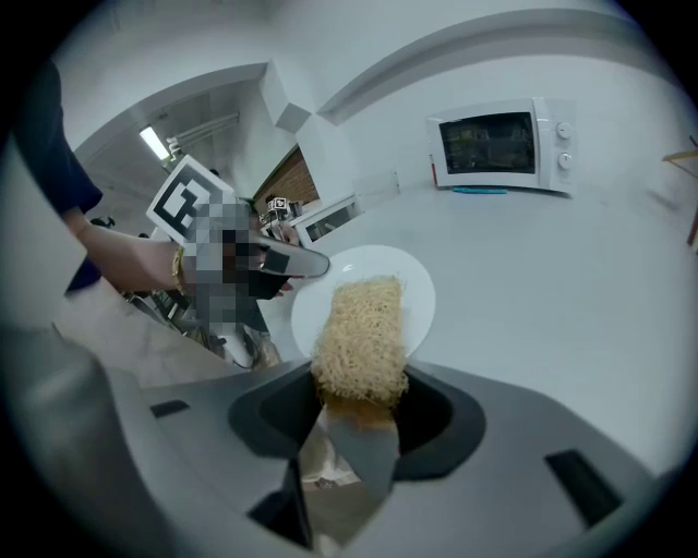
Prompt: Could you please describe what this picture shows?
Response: A gripper holds a tan, fibrous rectangular object over a white plate on a white table, with a white microwave in the background and a person's arm beside another device on the left.

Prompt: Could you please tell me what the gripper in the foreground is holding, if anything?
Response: A tan, fibrous rectangular object

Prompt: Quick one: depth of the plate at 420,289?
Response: 16.1 centimeters

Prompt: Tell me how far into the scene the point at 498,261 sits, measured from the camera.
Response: 16.1 centimeters

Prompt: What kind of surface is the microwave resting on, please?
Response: A white tabletop

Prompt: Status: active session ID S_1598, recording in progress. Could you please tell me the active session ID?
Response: S_1598

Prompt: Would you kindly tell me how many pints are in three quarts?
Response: Six pints

